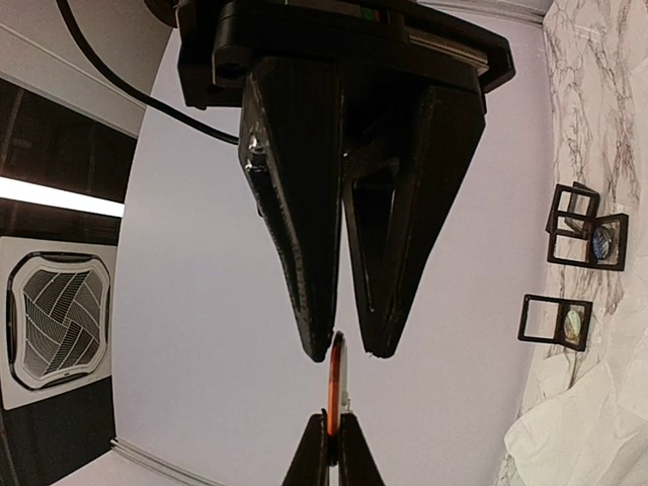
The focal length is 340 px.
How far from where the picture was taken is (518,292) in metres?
0.57

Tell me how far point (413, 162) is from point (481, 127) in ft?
0.08

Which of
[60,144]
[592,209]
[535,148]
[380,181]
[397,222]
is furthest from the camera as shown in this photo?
[60,144]

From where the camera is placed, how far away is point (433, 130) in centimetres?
8.1

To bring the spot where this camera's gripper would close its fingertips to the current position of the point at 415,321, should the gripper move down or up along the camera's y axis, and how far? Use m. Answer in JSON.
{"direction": "down", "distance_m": 0.079}

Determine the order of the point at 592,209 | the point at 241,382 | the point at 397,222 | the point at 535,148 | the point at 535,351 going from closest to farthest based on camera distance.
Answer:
the point at 397,222, the point at 592,209, the point at 535,351, the point at 535,148, the point at 241,382

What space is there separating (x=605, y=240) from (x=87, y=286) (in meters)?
2.35

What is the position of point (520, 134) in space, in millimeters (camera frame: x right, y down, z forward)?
(375, -227, 576)

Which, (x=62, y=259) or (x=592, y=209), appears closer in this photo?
(x=592, y=209)

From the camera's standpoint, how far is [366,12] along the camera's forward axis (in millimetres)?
71

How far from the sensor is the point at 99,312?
1845mm

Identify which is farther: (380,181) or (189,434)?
(189,434)

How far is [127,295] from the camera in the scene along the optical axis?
0.74 m

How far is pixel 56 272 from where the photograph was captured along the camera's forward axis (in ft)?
4.92

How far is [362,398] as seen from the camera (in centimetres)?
61.9

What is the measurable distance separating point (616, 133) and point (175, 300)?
0.86m

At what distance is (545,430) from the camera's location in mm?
362

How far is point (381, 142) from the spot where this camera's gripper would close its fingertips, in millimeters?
91

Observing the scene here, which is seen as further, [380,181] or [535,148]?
[535,148]

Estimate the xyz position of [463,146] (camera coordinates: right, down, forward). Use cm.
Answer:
(3.6, -2.8, 8.5)

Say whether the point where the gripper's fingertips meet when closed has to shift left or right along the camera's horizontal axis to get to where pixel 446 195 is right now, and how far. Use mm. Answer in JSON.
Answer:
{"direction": "right", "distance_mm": 30}

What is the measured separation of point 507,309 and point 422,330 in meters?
0.17

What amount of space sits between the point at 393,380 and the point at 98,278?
204.1 centimetres

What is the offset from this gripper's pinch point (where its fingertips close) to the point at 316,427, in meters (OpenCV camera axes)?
(-0.005, -0.006, -0.011)

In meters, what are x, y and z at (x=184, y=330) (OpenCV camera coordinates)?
(-0.325, 0.180, 0.700)

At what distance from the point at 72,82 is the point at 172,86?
1335mm

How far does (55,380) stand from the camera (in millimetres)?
1401
